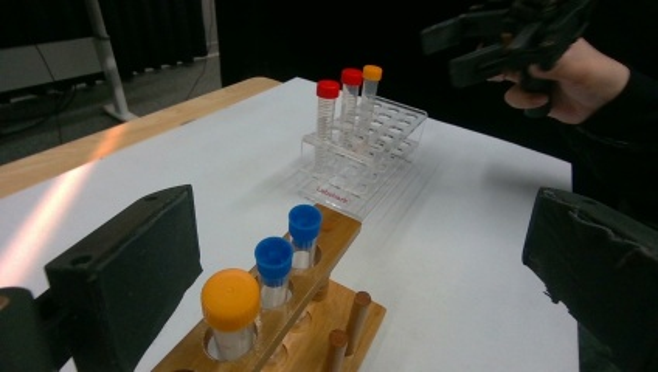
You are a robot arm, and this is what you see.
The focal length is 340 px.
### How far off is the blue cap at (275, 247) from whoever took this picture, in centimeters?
About 14.7 centimeters from the camera.

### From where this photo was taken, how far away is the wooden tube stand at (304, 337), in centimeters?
22.7 centimeters or so.

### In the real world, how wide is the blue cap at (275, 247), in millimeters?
That'd be about 14 millimeters.

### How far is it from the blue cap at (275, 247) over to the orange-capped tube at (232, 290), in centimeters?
Estimated: 3.0 centimeters.

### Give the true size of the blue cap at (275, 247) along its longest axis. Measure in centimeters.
It measures roughly 2.0 centimeters.

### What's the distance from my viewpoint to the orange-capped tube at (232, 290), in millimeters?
Roughly 122 millimeters.

